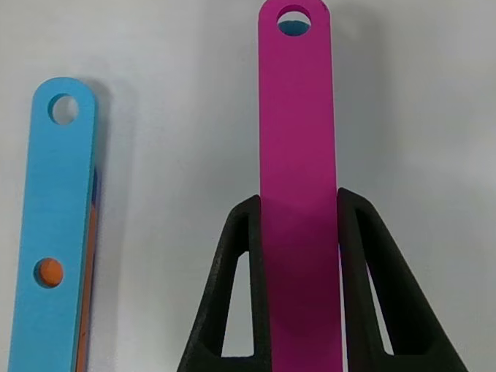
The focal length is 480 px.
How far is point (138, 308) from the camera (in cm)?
15.4
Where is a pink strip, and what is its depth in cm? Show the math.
Pixel: (296, 66)
Opposite edges: (260, 216), (336, 214)
Size in pixels = sqrt((336 - 260)^2 + (216 - 214)^2) = 76 px
Actual size: about 2.0 cm
Depth = focal length * actual size / size in pixels = 480 * 2.0 / 76 = 12.6 cm
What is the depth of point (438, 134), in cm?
14.9
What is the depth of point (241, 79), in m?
0.153
